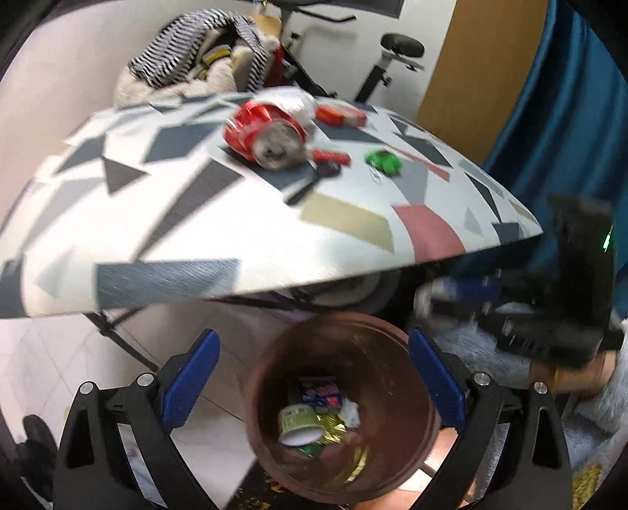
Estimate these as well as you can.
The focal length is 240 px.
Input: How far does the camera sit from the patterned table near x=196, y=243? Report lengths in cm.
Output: 16.2cm
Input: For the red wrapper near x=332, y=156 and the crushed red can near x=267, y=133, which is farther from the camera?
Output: The red wrapper
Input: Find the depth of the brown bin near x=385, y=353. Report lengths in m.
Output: 0.351m
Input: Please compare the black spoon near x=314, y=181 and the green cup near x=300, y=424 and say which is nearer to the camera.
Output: The black spoon
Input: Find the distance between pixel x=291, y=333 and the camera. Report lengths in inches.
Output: 11.4in
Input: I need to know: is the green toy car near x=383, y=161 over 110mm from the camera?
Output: Yes
